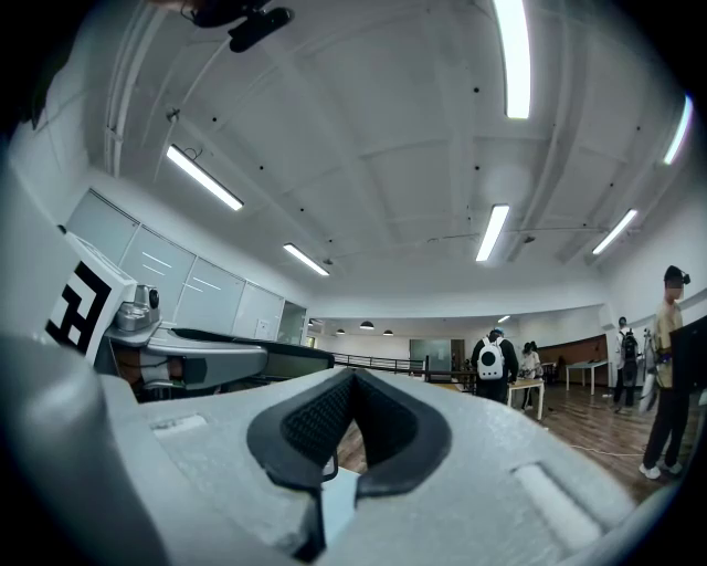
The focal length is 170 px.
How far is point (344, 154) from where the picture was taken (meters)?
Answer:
About 1.94 meters.
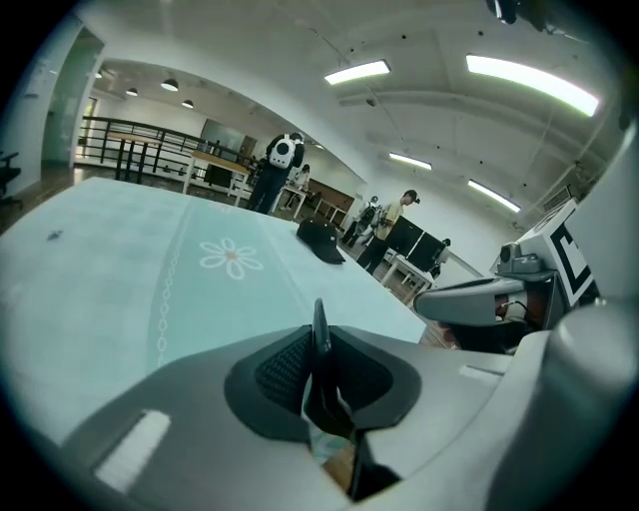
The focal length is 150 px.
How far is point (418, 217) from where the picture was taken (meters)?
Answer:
About 4.13 meters.
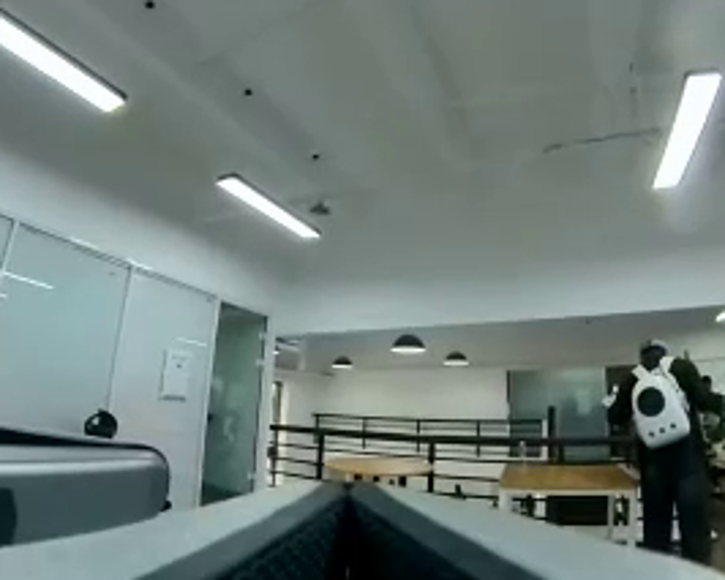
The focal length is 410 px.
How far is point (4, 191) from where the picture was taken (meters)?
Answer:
About 2.30 meters.
